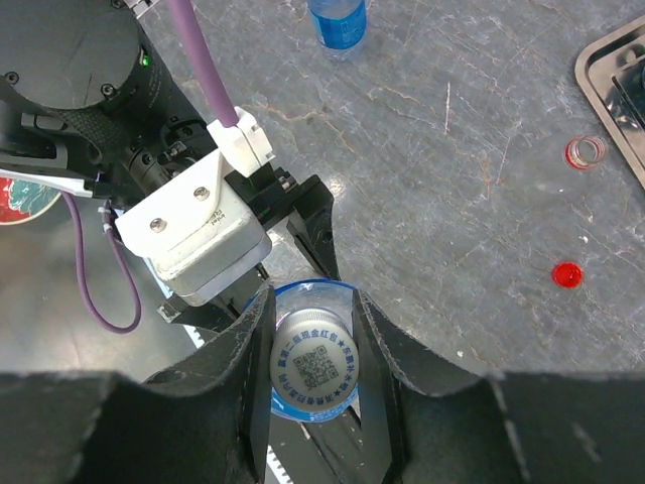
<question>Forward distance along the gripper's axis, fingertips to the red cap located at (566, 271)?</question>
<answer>19 centimetres</answer>
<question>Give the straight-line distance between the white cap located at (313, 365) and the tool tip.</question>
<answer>4 centimetres</answer>
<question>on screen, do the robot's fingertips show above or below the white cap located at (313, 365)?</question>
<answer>above</answer>
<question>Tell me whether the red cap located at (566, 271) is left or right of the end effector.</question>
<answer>right</answer>
